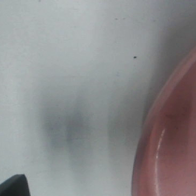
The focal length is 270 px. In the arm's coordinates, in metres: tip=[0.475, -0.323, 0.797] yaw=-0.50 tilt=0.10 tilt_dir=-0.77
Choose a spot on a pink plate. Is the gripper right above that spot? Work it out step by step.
Pink plate: pixel (194, 162)
Where the gripper would land: (117, 149)
Error right in the image: about 0.045 m
Error up in the image: about -0.008 m
Image right, in the arm's axes = (cos(yaw), sin(yaw)) = (cos(-0.50), sin(-0.50)) = (0.878, -0.479)
Image up, in the arm's axes = (-sin(yaw), cos(yaw)) = (0.479, 0.878)
Move = error right * image right + error up * image up = 0.045 * (0.878, -0.479) + (-0.008) * (0.479, 0.878) = (0.036, -0.029) m
Target = tip + move = (0.475, -0.323) + (0.036, -0.029) = (0.511, -0.352) m
Distance to move = sqrt(0.036^2 + (-0.029)^2) = 0.046 m
Lined up (within 0.02 m)? 0.046 >= 0.02, so no
